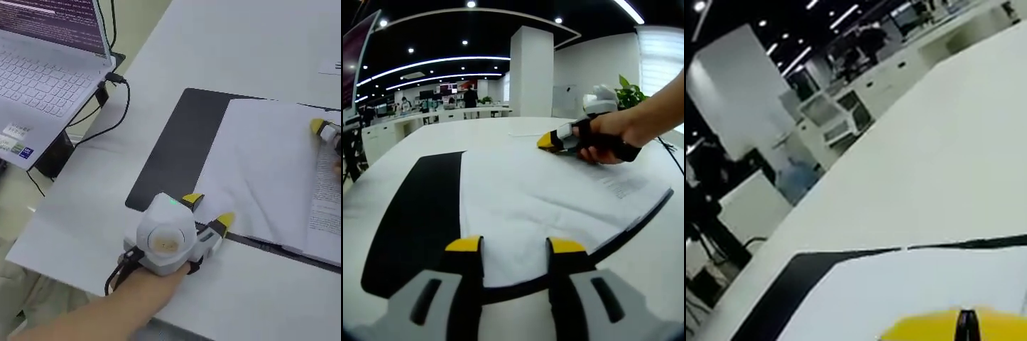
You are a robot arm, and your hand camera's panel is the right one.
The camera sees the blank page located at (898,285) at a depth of 19 centimetres.
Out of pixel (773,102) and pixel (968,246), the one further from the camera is pixel (773,102).
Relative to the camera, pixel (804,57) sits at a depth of 566 centimetres.
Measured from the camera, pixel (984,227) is 18 centimetres away.
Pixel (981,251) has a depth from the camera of 16 centimetres.
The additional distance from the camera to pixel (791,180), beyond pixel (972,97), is 338 centimetres.
